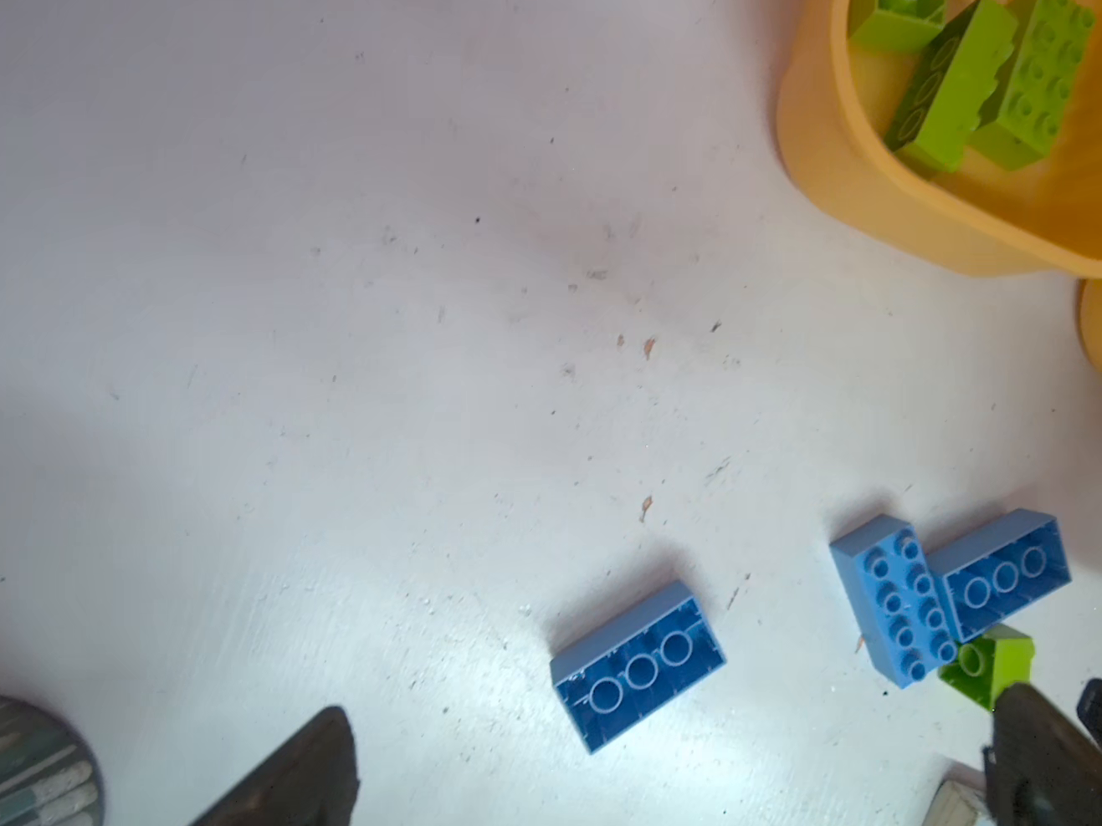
Q1. Which half of the photo should I crop off to remove the lime green lego at (1020, 116), left or right?
A1. Right

Q2. In the camera image, the blue brick at (652, 653) is absent from which side of the lime green lego at (1020, 116): left or right?
A2. Right

Q3. If the blue brick at (652, 653) were pushed toward the right edge of the photo, would it get horizontally farther from the blue lego at (903, 614)?
A3. No

